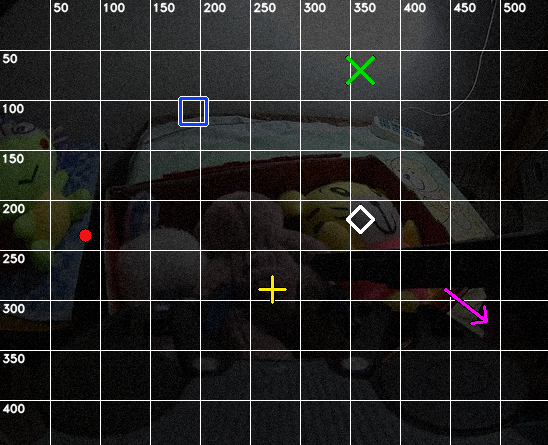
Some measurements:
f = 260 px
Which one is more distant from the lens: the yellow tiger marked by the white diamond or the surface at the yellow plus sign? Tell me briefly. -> The yellow tiger marked by the white diamond is further away.
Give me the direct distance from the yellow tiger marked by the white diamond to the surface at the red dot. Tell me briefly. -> Around 36.3 cm.
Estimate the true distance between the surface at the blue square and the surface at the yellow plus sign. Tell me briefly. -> approx 55.8 cm
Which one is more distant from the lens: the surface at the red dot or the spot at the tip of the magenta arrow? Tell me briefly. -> Looks like the surface at the red dot.
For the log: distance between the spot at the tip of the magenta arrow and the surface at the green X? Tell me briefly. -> It's about 71.1 cm.
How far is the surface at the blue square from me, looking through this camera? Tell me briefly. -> Looks like 55.3 cm.
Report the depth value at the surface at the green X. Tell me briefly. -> The depth is 60.1 cm.
